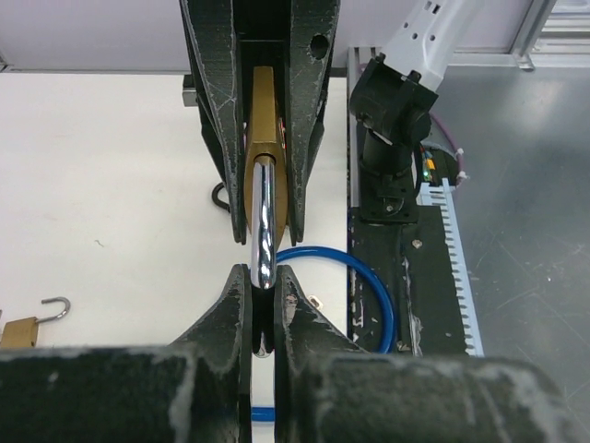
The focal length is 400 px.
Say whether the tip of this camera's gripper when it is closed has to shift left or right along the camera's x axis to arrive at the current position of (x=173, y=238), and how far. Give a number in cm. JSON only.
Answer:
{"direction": "left", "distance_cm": 14.0}

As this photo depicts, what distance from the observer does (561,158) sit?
1.850 feet

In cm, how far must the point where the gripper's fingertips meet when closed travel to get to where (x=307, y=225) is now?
35.3

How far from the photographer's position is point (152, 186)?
541 mm

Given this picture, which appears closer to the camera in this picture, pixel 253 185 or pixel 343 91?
pixel 253 185

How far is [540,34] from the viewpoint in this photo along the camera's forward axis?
2.496 ft

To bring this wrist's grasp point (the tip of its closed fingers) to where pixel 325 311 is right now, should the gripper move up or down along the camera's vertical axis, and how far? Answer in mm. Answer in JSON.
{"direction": "down", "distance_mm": 78}

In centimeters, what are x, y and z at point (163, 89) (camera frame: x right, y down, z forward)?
(-22.9, -23.0, 67.9)

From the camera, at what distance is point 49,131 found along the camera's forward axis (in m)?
0.615

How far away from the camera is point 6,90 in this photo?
686 millimetres

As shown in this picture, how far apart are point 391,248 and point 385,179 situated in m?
0.098

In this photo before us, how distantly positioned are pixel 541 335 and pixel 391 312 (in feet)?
0.491

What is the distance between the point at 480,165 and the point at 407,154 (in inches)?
4.87

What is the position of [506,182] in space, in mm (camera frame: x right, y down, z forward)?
(277, -51, 538)

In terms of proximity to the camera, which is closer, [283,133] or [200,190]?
[283,133]

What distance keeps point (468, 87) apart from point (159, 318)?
0.591 m

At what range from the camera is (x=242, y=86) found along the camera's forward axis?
0.166 meters

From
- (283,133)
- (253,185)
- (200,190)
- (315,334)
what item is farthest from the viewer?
(200,190)

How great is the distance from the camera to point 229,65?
0.514 feet

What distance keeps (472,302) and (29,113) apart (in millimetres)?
726

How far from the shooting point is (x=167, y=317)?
42.6 centimetres

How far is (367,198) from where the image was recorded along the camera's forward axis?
1.687 ft

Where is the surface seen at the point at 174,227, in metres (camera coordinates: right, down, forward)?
(-0.154, 0.008, 0.499)

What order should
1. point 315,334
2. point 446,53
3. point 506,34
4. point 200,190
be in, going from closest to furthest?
point 315,334 → point 446,53 → point 200,190 → point 506,34

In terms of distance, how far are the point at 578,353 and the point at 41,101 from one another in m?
0.837

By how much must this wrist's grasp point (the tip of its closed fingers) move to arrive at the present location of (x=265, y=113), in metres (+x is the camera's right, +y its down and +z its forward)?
(0.000, -0.060, 0.002)

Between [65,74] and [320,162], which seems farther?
[65,74]
